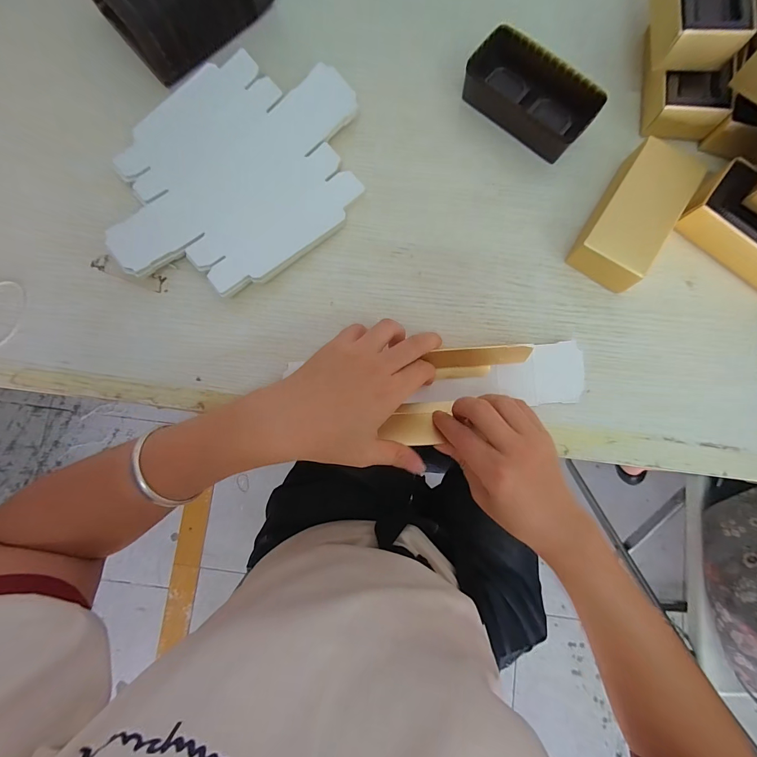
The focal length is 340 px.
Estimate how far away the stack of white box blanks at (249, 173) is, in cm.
30.3
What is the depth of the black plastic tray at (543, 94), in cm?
30.3
